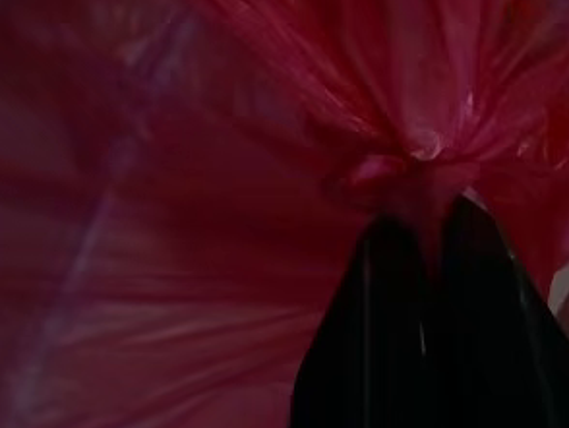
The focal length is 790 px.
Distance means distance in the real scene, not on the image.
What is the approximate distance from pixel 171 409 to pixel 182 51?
0.066m

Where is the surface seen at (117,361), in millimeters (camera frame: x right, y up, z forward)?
(-30, -26, 150)

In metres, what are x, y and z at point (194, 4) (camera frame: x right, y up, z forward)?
(-0.014, 0.033, 0.123)

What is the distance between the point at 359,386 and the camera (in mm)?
78

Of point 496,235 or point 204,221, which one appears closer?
point 496,235

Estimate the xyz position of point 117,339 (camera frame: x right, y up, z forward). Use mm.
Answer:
(-30, -22, 150)

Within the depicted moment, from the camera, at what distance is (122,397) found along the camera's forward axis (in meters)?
0.151

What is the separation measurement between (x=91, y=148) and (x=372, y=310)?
0.079 meters

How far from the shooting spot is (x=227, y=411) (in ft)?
0.493

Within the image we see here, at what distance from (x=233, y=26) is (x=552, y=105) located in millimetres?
54

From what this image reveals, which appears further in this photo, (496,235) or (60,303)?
(60,303)

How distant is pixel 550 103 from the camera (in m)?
0.125

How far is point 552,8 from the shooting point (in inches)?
4.86

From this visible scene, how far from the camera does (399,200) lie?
0.357ft

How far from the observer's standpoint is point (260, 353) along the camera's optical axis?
14.4cm

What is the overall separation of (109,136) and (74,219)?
18 millimetres

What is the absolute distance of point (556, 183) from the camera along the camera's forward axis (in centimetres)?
12.8

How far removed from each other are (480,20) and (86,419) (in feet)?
0.331

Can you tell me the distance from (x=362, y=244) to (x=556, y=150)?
1.94 inches

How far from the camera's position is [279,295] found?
13.8 cm
